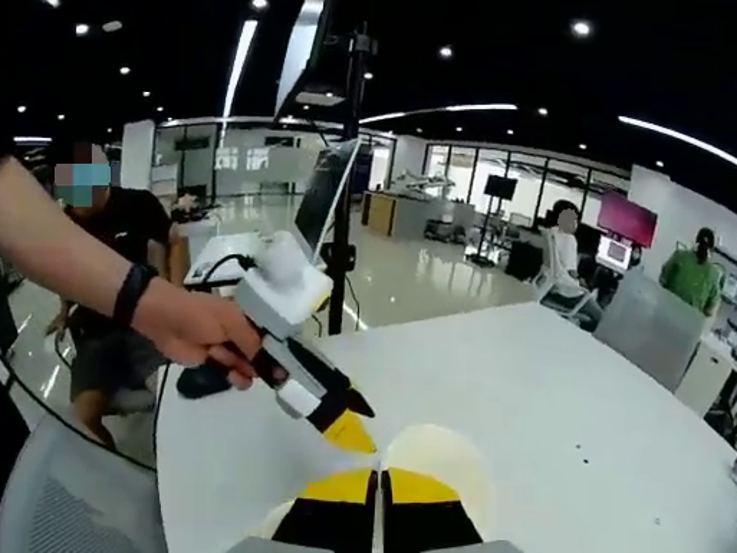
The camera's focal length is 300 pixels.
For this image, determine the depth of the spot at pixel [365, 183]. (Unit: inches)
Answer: The spot at pixel [365, 183] sits about 226.3 inches away.
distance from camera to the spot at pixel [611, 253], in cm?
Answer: It's roughly 213.6 centimetres from the lens.
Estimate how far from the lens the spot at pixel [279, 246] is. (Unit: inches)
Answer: Close to 9.3 inches.
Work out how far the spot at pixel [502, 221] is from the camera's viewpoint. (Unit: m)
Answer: I'd estimate 4.869 metres.
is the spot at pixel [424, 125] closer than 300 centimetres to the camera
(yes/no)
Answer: no
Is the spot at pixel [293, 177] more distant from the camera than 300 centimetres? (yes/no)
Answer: yes
